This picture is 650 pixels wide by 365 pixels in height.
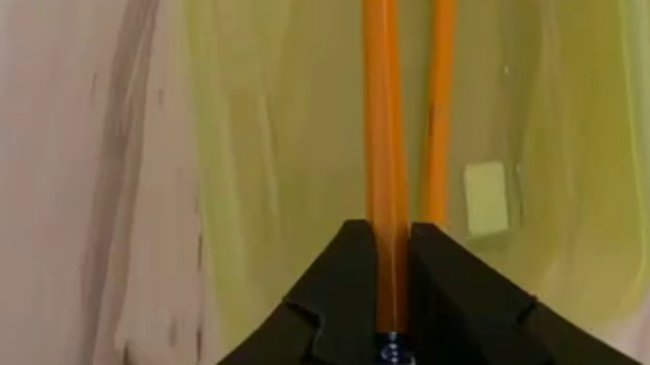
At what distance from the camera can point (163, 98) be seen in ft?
0.723

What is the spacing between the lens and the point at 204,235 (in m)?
0.227

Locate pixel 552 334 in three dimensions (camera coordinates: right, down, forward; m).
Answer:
(0.024, 0.016, 0.067)

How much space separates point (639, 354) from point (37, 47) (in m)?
0.252

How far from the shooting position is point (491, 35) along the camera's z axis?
227 millimetres

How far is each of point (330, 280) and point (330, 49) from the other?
0.155m

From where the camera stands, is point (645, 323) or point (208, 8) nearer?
point (208, 8)

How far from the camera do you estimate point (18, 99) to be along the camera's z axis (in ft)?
0.706

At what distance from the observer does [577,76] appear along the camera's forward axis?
0.745 ft

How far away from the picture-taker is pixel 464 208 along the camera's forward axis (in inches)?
8.88

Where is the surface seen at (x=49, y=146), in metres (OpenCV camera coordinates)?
(-0.095, -0.013, 0.218)

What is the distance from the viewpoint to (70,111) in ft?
0.713

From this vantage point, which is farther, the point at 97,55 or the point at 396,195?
the point at 97,55

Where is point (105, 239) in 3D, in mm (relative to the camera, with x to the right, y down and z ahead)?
(-77, 20, 224)

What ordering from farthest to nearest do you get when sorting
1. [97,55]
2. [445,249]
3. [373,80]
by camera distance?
[97,55] > [373,80] > [445,249]

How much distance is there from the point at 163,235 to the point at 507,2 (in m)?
0.151

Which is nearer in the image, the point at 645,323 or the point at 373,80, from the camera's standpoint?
the point at 373,80

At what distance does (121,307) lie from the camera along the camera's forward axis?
22.7cm

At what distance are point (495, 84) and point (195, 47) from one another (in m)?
0.109

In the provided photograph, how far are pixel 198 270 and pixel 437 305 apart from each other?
0.519 feet

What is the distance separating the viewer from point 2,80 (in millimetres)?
214

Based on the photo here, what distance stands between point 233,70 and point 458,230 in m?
0.098

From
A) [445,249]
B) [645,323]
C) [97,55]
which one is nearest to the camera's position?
[445,249]
